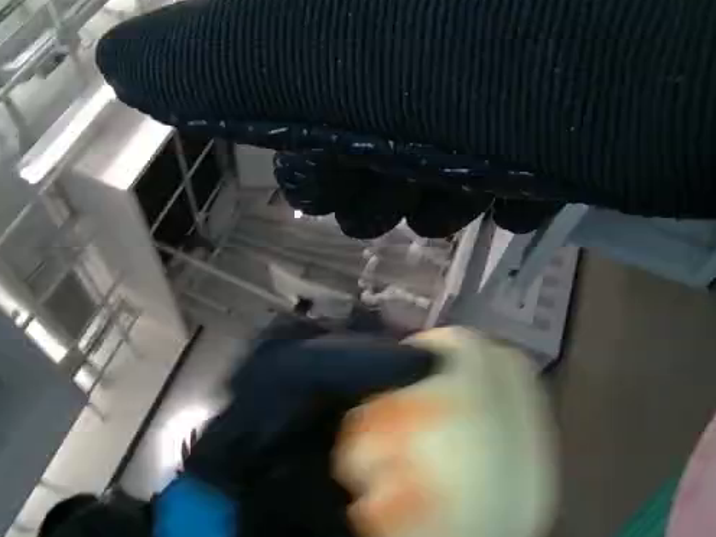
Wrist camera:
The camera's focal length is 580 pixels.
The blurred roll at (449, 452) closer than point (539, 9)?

no

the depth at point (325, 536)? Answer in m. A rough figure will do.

0.16 meters

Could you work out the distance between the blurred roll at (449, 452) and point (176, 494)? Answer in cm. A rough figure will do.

8 centimeters

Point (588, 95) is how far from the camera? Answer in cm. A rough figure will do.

7 centimeters

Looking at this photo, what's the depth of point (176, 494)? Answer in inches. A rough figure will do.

7 inches

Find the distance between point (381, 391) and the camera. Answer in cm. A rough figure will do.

16 centimeters

